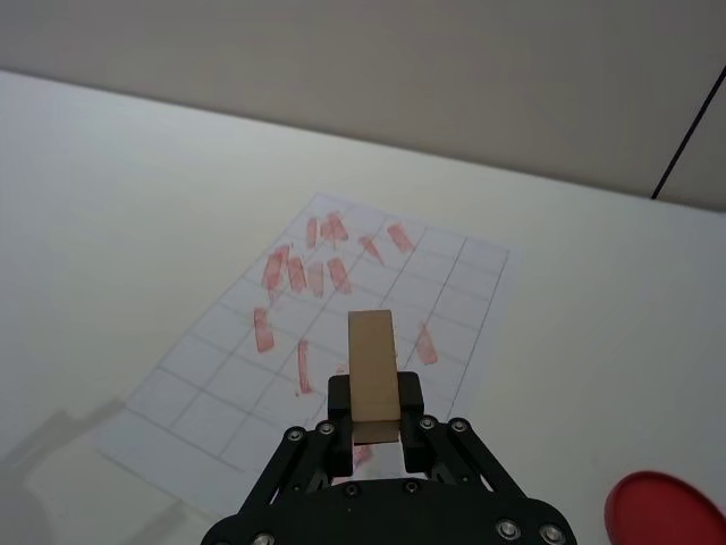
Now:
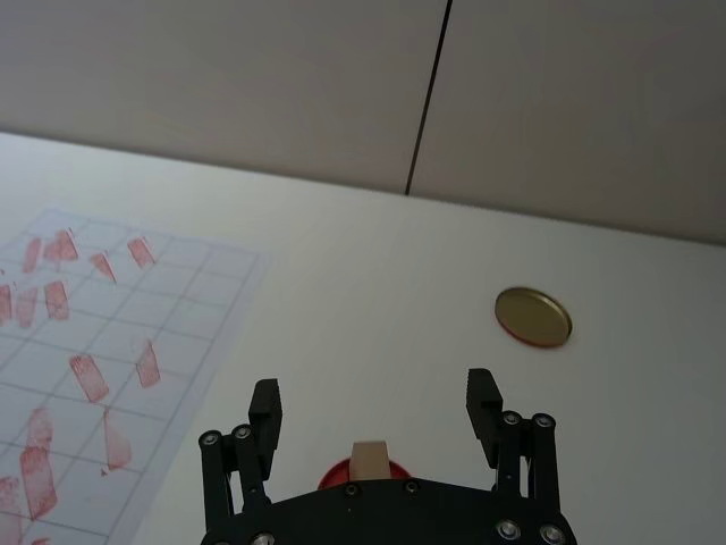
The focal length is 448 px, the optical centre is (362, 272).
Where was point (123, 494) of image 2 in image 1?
hidden
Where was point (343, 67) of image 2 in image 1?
[615, 62]
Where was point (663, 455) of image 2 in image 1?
out of view
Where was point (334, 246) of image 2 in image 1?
[583, 248]
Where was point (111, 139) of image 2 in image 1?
[358, 129]
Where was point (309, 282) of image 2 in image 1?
[564, 282]
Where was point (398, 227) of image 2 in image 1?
[650, 233]
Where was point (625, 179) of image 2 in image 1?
out of view
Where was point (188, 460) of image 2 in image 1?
hidden
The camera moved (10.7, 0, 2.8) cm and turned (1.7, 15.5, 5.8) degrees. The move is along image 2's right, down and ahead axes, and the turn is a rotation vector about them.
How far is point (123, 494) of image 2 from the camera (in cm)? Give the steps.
In image 1: hidden, so can't triangulate
Depth ≈ 24.3 cm
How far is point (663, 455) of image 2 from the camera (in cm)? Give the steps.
In image 1: out of view, so can't triangulate
Depth ≈ 30.2 cm
